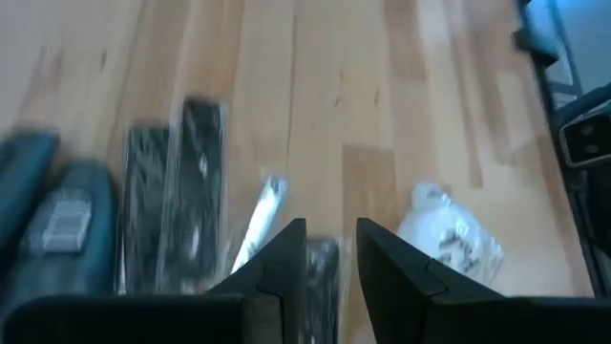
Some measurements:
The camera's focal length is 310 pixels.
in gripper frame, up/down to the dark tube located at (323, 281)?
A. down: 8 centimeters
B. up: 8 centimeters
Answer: A
